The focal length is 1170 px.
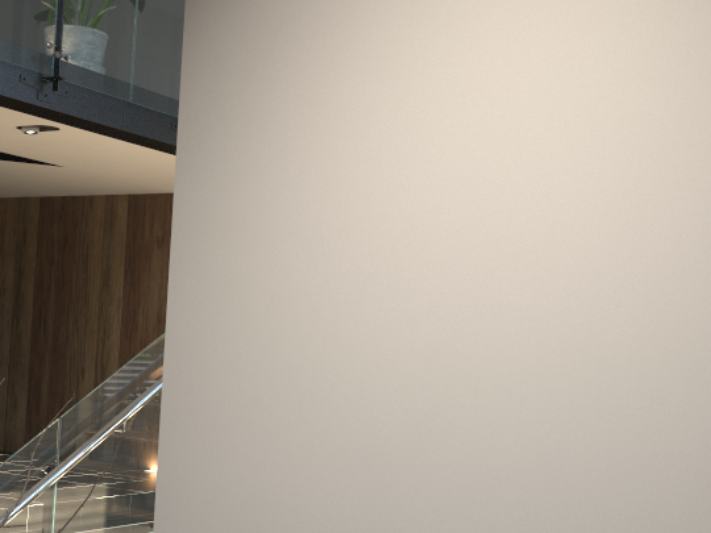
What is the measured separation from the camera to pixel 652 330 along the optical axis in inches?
52.3

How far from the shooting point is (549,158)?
1.41 metres

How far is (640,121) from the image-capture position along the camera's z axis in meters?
1.36

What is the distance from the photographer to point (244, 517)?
1578 millimetres

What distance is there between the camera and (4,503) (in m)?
4.94

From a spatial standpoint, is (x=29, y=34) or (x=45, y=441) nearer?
(x=45, y=441)

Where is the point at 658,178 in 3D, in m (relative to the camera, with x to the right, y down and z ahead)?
(0.35, -0.10, 1.34)

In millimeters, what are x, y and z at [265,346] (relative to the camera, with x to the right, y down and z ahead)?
(-123, 110, 1586)

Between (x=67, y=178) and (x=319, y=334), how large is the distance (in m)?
9.56

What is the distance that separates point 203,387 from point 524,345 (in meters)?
0.48

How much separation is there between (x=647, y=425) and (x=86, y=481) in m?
4.43

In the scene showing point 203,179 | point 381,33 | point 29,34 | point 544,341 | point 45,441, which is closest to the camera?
point 544,341

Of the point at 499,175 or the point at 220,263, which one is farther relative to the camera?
the point at 220,263

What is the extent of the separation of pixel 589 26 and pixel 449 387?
0.46 metres

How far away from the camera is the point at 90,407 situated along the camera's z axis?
540 centimetres

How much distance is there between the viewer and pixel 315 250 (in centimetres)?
156

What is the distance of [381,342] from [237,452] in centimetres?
27

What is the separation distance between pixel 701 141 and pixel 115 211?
35.2ft

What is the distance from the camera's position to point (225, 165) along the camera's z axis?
1.65 metres

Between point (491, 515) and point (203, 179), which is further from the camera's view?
point (203, 179)

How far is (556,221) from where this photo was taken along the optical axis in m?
1.40

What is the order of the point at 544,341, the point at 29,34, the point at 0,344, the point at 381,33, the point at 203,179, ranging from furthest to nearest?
1. the point at 0,344
2. the point at 29,34
3. the point at 203,179
4. the point at 381,33
5. the point at 544,341

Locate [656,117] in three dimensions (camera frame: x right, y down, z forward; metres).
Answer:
(0.34, -0.17, 1.35)
